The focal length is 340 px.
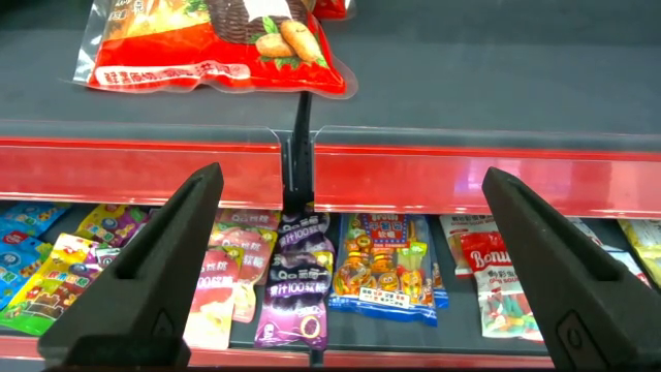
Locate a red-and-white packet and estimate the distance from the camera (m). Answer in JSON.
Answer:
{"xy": [485, 279], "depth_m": 0.559}

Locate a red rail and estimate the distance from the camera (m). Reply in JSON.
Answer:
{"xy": [465, 164], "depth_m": 0.217}

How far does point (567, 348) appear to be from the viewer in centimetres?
8.4

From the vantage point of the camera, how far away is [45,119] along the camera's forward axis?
0.22 m

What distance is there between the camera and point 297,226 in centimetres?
65.4

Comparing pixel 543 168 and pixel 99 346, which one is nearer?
pixel 99 346

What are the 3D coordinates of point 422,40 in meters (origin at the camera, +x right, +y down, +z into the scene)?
(0.080, -0.129, 0.290)

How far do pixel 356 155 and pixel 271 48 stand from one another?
0.10 metres

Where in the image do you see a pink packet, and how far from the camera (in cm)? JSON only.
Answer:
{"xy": [223, 295], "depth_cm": 56.0}

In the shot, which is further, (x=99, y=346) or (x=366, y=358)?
(x=366, y=358)

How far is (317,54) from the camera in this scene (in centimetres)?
23.2

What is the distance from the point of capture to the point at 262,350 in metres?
0.53

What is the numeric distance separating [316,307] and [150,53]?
44.7cm

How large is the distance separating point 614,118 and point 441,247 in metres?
0.42

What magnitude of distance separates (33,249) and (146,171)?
0.63m

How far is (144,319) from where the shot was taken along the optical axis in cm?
7.1

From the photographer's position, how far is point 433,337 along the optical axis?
1.771ft

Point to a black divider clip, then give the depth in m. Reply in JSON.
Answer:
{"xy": [297, 156], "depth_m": 0.218}

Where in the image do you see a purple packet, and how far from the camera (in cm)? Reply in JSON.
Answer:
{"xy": [300, 289], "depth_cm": 57.9}

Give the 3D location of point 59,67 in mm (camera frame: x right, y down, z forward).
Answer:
(-217, -99, 268)

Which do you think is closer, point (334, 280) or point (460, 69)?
point (460, 69)

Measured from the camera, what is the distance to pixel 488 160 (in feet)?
0.70
